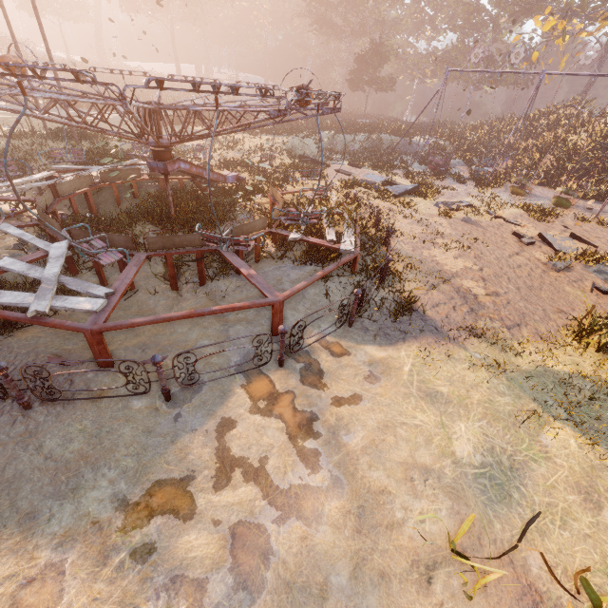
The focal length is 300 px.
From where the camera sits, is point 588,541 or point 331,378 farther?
point 331,378

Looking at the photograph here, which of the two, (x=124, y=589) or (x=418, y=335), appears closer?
(x=124, y=589)

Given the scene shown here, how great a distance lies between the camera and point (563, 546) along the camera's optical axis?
11.9ft

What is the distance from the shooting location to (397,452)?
14.5 ft

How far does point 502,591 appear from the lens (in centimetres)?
326

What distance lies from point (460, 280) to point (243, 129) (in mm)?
7199

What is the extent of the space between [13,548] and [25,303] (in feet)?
11.9

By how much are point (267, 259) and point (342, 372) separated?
437cm

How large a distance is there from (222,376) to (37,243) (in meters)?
5.58

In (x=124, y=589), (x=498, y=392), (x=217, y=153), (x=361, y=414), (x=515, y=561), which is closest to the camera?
(x=124, y=589)

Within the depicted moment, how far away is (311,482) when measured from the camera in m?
4.15

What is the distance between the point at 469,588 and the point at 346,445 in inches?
77.8

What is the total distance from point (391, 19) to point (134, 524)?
6596 cm

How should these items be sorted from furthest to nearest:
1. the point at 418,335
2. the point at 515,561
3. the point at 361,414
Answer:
1. the point at 418,335
2. the point at 361,414
3. the point at 515,561

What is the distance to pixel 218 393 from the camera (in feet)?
16.9

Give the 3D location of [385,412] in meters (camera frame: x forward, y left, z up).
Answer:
(5.02, -1.34, -1.79)

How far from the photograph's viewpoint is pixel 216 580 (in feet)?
10.6

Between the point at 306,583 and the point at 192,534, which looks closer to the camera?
the point at 306,583

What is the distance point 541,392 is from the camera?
5.50 m

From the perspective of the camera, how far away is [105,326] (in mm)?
4961

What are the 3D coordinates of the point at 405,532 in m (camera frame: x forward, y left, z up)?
(3.66, -1.22, -2.75)

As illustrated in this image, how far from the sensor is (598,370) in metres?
6.29

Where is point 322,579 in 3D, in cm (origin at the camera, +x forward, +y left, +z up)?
(330, -20, -298)
